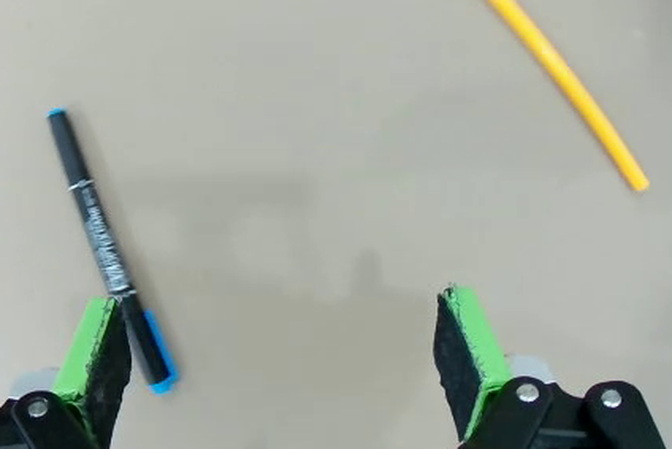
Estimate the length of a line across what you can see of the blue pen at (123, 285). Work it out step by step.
Physical span ≈ 13.4 cm
Opposite edges: (49, 112), (169, 391)
Apparent span = √((169 - 49)² + (391 - 112)²) = 304 px
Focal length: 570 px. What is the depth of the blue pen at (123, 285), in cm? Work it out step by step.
Depth = focal length · physical span / apparent span = 570 · 13.4 / 304 = 25.1 cm
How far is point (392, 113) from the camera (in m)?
0.234
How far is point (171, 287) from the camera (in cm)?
24.2
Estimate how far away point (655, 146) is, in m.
0.218
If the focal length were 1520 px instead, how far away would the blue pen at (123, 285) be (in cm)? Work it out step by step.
Depth = focal length · physical span / apparent span = 1520 · 13.4 / 304 = 67.0 cm
